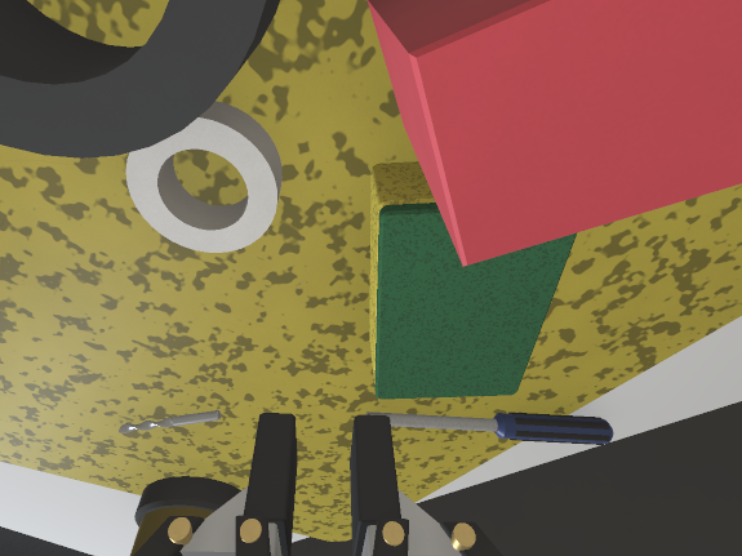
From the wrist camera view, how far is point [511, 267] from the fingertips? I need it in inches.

3.3

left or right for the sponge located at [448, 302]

right

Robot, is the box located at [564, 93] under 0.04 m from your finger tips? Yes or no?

no

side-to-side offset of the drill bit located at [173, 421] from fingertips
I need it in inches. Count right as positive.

-3.9

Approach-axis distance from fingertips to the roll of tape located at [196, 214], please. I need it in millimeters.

79

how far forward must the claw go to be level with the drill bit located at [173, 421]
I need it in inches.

3.3

